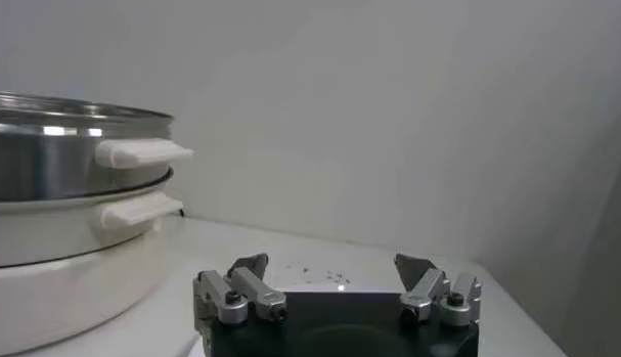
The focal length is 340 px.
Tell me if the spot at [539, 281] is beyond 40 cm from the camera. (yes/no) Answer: yes
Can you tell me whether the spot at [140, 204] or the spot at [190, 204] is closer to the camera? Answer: The spot at [140, 204] is closer.
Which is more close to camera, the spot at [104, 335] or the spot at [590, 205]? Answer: It's the spot at [104, 335].
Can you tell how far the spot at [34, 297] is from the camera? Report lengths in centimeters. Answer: Close to 29.2 cm.
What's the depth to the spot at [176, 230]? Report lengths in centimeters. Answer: About 64.1 cm from the camera.
